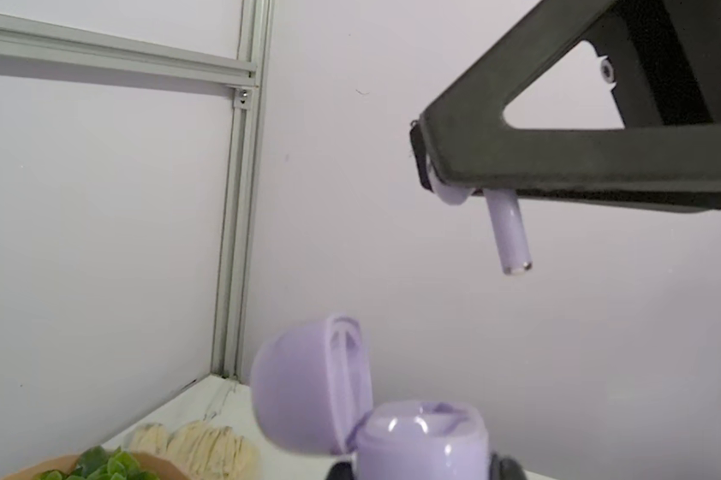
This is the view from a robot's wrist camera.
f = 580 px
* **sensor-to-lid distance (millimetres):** 89
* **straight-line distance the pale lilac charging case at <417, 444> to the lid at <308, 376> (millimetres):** 19
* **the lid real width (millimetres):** 19
